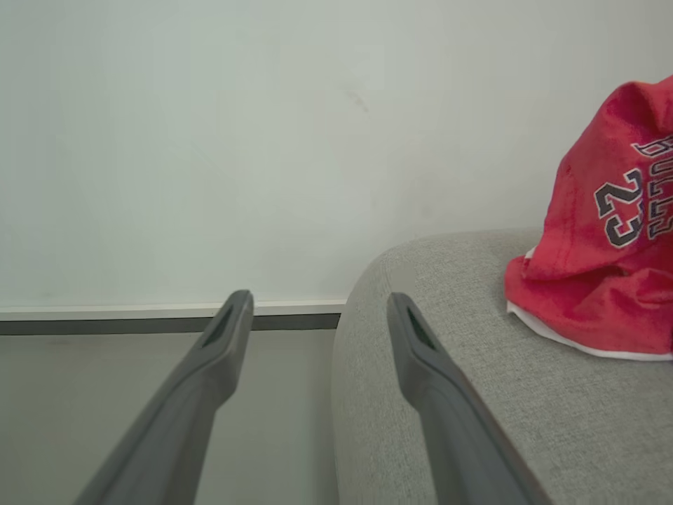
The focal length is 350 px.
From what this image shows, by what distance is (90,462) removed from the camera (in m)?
0.438

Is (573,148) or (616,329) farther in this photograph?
(573,148)

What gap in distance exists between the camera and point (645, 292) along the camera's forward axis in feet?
0.568

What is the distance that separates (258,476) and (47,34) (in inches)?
24.78

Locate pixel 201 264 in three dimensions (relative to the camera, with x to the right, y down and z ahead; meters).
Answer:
(-0.238, 0.020, 0.592)

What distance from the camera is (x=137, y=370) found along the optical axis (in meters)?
0.582

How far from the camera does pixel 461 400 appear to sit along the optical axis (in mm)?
68

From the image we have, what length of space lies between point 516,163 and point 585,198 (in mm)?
381

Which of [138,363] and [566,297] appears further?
[138,363]

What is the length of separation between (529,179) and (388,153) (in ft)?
0.777

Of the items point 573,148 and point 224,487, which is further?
point 224,487

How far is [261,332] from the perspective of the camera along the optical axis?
0.673 metres

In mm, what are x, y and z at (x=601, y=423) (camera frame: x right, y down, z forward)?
(124, 80, 154)

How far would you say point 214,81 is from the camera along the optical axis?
45.8 cm

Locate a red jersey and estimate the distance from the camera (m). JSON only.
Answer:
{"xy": [634, 231], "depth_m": 0.180}

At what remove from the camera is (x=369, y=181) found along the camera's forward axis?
0.544m

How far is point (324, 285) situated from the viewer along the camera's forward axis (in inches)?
25.03

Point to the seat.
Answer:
[507,421]

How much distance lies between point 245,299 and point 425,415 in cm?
5.7
